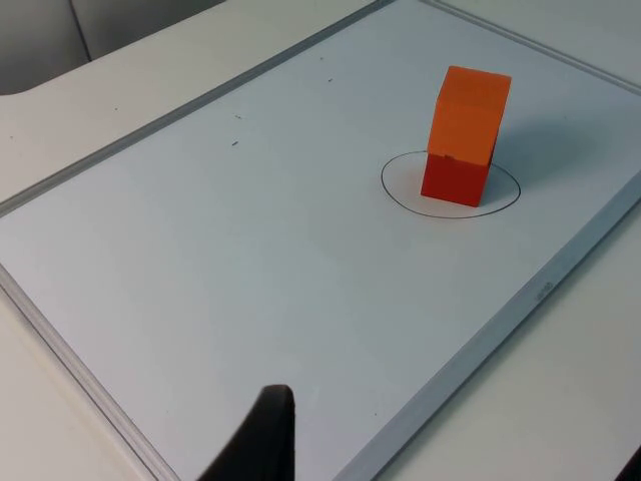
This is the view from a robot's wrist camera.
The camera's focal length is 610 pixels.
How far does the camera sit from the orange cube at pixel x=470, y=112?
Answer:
Approx. 46.1 cm.
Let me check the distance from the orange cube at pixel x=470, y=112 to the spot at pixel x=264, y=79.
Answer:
Approx. 28.2 cm.
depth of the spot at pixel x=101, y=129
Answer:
Approx. 62.8 cm.
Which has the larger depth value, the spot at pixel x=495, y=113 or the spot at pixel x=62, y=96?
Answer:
The spot at pixel x=62, y=96.
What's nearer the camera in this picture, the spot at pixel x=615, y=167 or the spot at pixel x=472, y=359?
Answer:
The spot at pixel x=472, y=359.
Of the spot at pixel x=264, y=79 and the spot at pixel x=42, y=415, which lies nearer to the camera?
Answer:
The spot at pixel x=42, y=415.
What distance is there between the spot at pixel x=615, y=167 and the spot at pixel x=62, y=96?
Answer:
Approx. 56.4 cm.
